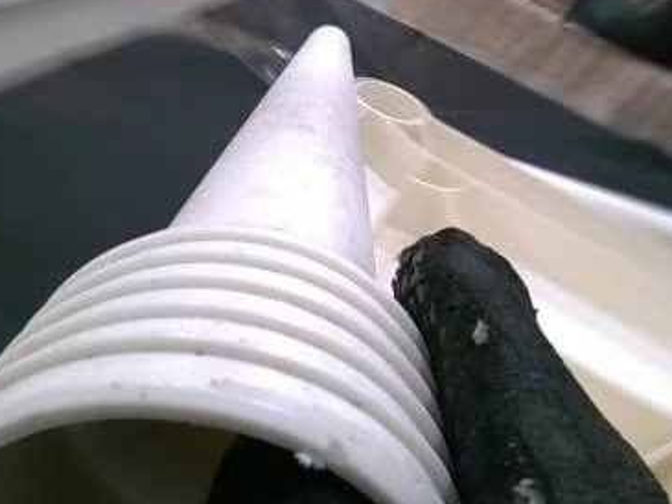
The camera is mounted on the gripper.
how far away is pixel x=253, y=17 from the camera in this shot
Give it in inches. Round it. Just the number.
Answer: 24
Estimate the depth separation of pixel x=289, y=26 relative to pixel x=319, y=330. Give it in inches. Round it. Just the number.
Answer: 23
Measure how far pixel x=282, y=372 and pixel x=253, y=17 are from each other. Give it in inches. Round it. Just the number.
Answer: 24
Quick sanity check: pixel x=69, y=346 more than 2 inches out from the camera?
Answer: yes
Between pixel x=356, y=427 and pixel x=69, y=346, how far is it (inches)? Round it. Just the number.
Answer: 1
